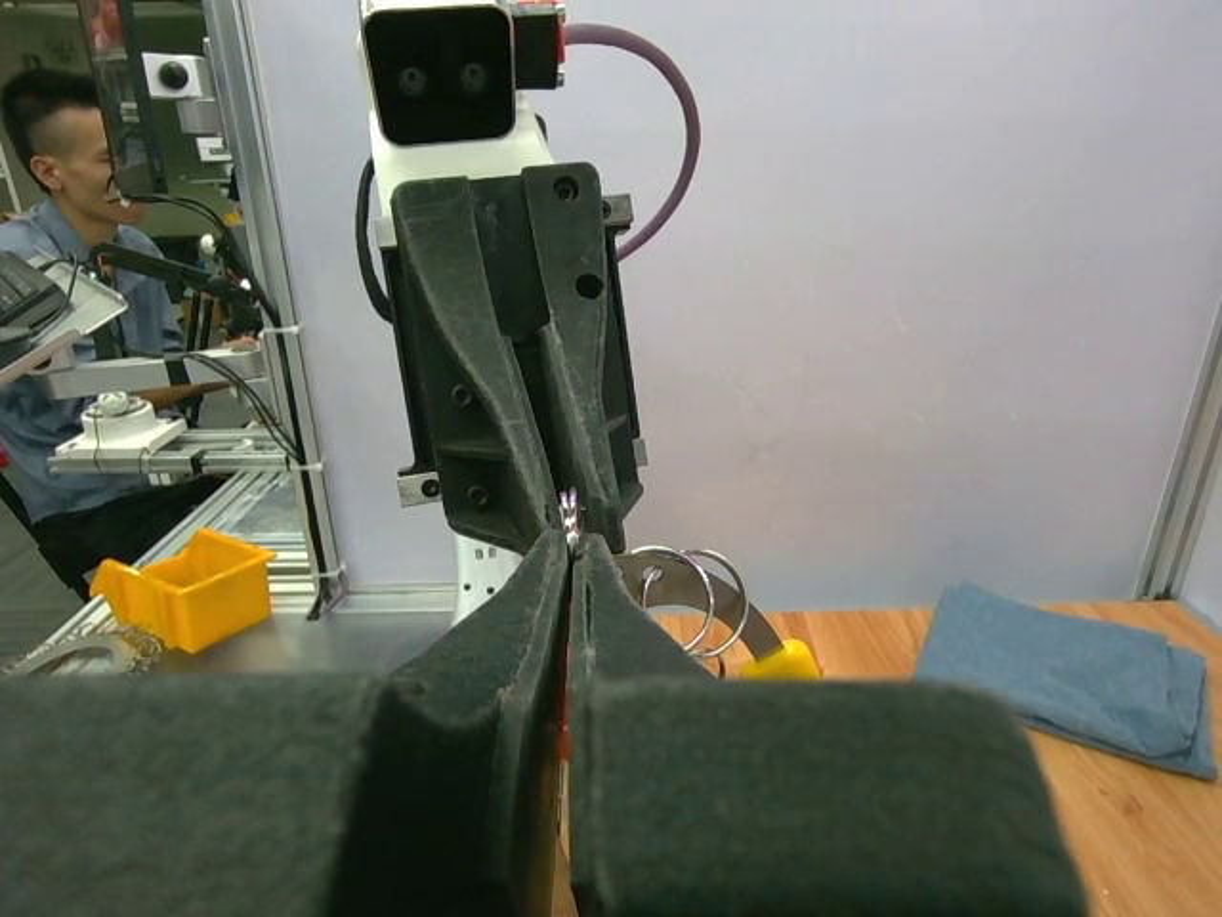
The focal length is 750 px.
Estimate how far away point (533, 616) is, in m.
0.099
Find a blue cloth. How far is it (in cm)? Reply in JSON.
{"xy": [1104, 686], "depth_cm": 70.3}
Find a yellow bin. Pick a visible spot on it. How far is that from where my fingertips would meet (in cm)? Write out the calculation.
Where the fingertips would meet: pixel (572, 552), depth ~ 14.9 cm
Yellow bin: pixel (201, 597), depth ~ 78.0 cm
Forward = object depth - fingertip depth = 78.0 - 14.9 = 63.1 cm
Right of the fingertips ~ -42.1 cm
Down from the fingertips ~ 13.2 cm
Distance = sqrt(forward**2 + right**2 + down**2) = sqrt(63.1**2 + (-42.1)**2 + 13.2**2) = 77.0 cm
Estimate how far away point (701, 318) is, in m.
0.802
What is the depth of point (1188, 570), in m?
0.883
